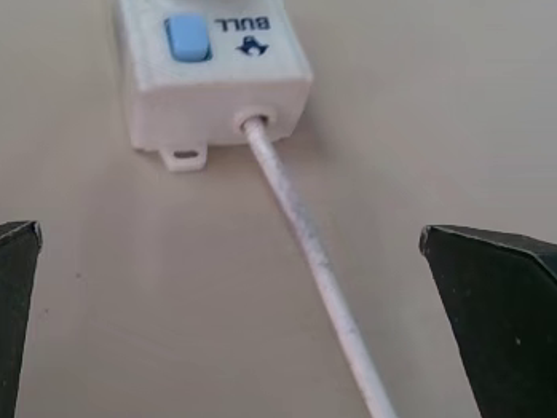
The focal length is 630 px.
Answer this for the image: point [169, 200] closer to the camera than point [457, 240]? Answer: No.
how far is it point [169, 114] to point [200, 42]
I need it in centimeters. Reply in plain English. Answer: Roughly 2.3 cm in a straight line.
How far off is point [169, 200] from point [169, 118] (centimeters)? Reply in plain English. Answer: Straight line: 3.5 cm.
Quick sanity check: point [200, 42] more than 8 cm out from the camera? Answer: Yes.
